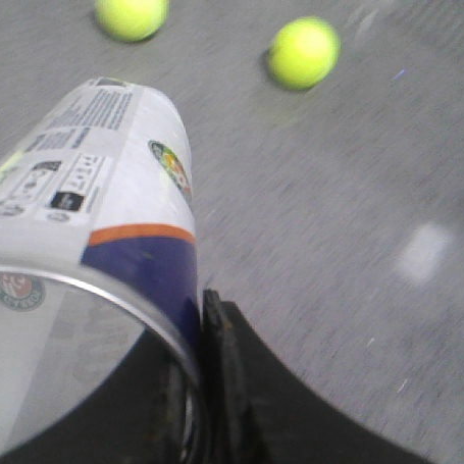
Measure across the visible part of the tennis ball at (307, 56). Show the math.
Real size ≈ 6.4 cm
Endpoints: (280, 30), (325, 74)
Apparent size = √((325 - 280)² + (74 - 30)²) = 63 px
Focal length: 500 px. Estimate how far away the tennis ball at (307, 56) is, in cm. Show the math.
Distance from the camera = focal length · real size / apparent size = 500 · 6.4 / 63 = 50.8 cm
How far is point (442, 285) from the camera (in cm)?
42.2
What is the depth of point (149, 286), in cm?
10.2
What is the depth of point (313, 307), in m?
0.386
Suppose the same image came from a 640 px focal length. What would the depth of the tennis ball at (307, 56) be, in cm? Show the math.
Distance from the camera = focal length · real size / apparent size = 640 · 6.4 / 63 = 65.0 cm
